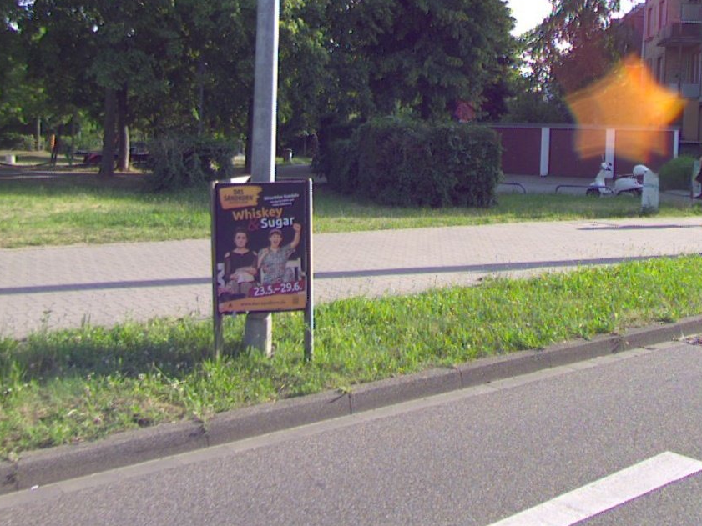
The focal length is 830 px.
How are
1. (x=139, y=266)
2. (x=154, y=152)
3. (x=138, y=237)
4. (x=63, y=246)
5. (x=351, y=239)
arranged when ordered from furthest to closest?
(x=154, y=152) → (x=351, y=239) → (x=138, y=237) → (x=63, y=246) → (x=139, y=266)

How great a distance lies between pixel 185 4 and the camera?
2302cm

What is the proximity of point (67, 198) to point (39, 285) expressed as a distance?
988 cm

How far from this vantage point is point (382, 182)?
1884 centimetres

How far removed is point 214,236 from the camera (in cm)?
558

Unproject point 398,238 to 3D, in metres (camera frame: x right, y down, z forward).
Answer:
(0.68, -0.34, 11.88)

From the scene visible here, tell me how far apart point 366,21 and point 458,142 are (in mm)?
7323

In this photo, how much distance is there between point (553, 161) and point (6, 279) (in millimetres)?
33008

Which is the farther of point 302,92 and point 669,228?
point 302,92

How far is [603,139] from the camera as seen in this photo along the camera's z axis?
37051mm

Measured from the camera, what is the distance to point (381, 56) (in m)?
28.2

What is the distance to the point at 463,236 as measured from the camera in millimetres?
12567

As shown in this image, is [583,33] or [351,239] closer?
[351,239]

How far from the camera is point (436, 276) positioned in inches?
355

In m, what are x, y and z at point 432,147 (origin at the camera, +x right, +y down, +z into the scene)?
(1.82, -2.46, 18.23)

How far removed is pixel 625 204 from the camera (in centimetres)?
2001

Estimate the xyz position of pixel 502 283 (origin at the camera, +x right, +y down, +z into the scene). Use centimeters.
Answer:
(154, 19, 859)

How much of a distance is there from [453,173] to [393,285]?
10224 mm

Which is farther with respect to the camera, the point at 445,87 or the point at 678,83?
the point at 678,83

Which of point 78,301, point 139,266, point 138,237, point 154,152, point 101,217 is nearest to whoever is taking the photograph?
point 78,301

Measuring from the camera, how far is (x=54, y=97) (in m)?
32.1

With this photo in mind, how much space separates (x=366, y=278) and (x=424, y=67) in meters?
16.8

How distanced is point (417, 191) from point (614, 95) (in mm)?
43289
